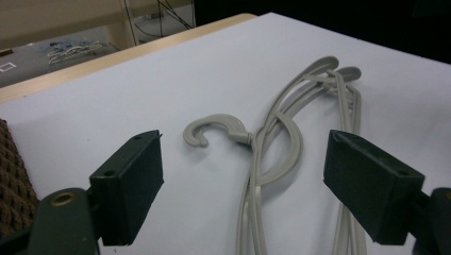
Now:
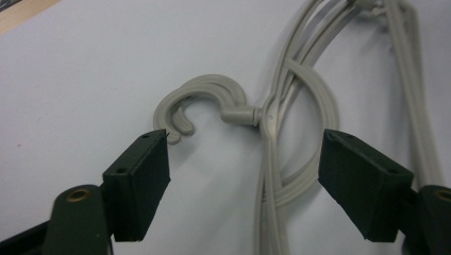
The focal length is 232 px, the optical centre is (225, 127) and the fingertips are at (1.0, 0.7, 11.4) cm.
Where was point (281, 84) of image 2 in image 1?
[268, 122]
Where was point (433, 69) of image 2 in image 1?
[368, 129]
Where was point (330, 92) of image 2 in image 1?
[299, 133]
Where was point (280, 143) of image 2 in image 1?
[263, 158]
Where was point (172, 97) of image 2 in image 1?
[196, 123]
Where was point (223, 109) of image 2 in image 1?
[229, 132]
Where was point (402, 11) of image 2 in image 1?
[351, 92]
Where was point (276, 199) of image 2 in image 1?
[256, 181]
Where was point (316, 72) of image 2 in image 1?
[293, 121]
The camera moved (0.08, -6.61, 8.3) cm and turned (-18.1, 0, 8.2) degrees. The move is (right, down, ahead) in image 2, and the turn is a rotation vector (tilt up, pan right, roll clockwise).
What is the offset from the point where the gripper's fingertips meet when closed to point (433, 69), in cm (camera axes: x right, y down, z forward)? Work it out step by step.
Match in image 1: (368, 129)
Lens distortion: small
With the camera's turn undone = (368, 129) rotated by (18.1, 0, -8.2) degrees = (370, 31)
Shift in x = 370 − 433 = -63 px
Pixels from centre = 370 − 225 = 145 px
Depth = (focal length × move right − pixels from centre × move ahead) / shift = (232 × 0.08 − 145 × 8.3) / (-63) = (18.56 − 1203.5) / (-63) = -1184.94 / (-63) = 18.8 cm
Right of the camera ≈ 17.1 cm
Down from the camera ≈ -4.8 cm
Offset = (right, down, depth) − fingertips = (17.1, -4.8, 18.8) − (1.0, 0.7, 11.4) = (16.1, -5.5, 7.4) cm
Between the fingers? no
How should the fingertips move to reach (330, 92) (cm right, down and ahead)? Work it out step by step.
Match in image 1: (299, 133)
Lens distortion: small
With the camera's turn undone = (299, 133) rotated by (18.1, 0, -8.2) degrees = (297, 47)
Shift in y = 47 − 92 = -45 px
Pixels from centre = 47 − 127 = -80 px
Depth = (focal length × move down − pixels from centre × move ahead) / shift = (232 × (-6.61) − (-80) × 8.3) / (-45) = (-1533.52 − (-664)) / (-45) = -869.52 / (-45) = 19.3 cm
Right of the camera = (x − centre x) × depth / focal length = (330 − 225) × 19.3 / 232 = 8.7 cm
Down from the camera = (y − centre y) × depth / focal length = (92 − 127) × 19.3 / 232 = -2.9 cm
Offset = (right, down, depth) − fingertips = (8.7, -2.9, 19.3) − (1.0, 0.7, 11.4) = (7.7, -3.6, 7.9) cm
Between the fingers? no
